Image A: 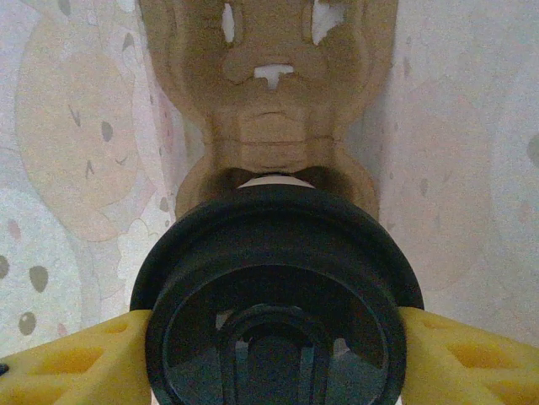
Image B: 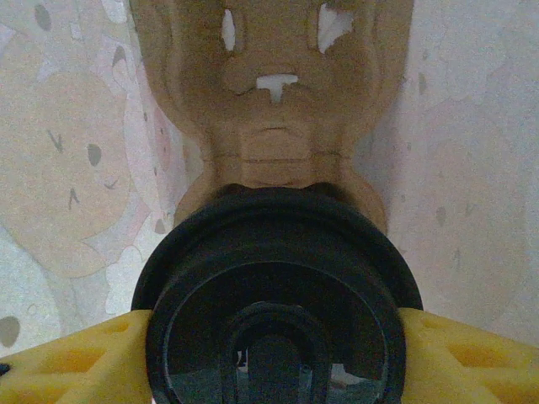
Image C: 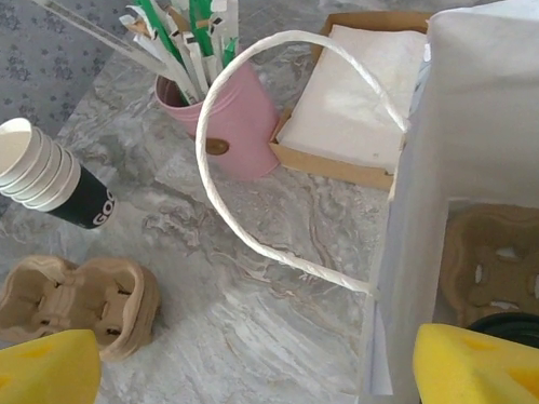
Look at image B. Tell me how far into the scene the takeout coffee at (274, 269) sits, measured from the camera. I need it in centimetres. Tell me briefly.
It's 8.1 centimetres away.

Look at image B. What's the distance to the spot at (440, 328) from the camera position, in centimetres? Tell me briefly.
It's 7.8 centimetres away.

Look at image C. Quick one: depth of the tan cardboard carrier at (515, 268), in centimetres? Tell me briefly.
Around 39.2 centimetres.

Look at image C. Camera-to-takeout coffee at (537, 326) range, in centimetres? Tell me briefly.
Somewhere near 25.7 centimetres.

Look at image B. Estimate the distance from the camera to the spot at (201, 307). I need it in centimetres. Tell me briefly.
About 8.2 centimetres.

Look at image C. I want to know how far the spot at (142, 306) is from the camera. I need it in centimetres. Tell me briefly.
Looks like 44.6 centimetres.

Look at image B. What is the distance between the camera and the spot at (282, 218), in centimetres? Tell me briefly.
Somewhere near 9.0 centimetres.

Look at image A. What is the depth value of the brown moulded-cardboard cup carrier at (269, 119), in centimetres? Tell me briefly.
I'd say 15.8 centimetres.

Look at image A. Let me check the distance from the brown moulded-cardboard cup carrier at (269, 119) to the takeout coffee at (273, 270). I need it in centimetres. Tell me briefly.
Around 9.6 centimetres.

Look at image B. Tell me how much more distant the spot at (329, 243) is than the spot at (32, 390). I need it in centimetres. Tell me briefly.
Something like 2.5 centimetres.

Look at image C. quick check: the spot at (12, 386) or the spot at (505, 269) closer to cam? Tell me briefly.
I'd say the spot at (12, 386).

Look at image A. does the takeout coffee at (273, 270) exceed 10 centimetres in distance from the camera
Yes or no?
No.

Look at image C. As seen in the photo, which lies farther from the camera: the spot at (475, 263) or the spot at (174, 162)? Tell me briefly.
The spot at (174, 162), it's more distant.

